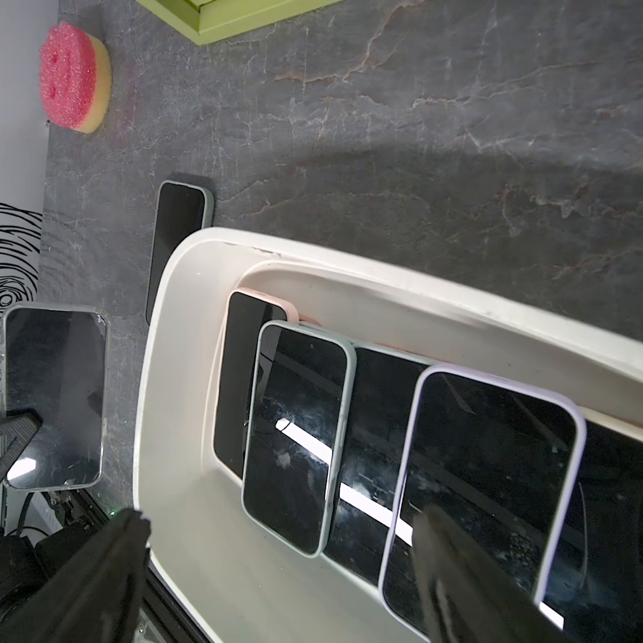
Is the phone @ [307, 360] at a distance of less than 10 cm from the tips of the gripper fingers?
[A] No [B] Yes
-> A
